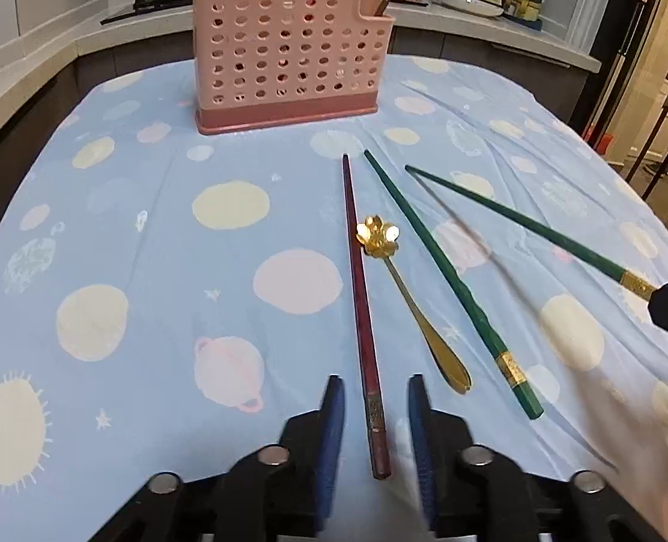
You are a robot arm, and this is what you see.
### Guess how far the spot at <68, 328> is from the lens. Use millimetres.
170 millimeters.

### In this picture, how far from the camera is the spot at <305, 345> in millimetres?
178 millimeters.

### Work out how far the spot at <276, 122> is from the spot at <305, 345>. Use millimetres.
228 millimeters.

### The spot at <160, 6> is how far from the spot at <396, 332> in millimetres?
862 millimeters.

### depth of the spot at <577, 376>
Use millimetres.
173 millimeters.

### Where along the depth axis is the spot at <597, 296>, counting from the camera in millimetres?
216 millimeters.

